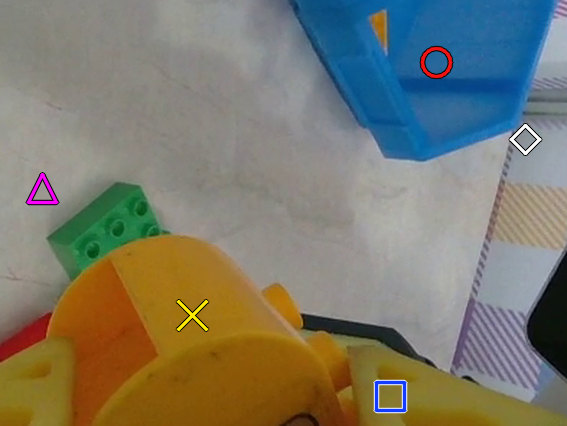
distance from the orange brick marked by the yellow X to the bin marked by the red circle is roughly 44.5 cm
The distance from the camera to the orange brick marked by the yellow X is 7.6 cm.
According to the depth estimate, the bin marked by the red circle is 47.6 cm from the camera.
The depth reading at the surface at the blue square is 7.6 cm.
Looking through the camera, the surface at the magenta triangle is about 24.9 cm away.
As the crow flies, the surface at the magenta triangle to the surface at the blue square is 21.6 cm.
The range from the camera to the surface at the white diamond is 85.0 cm.
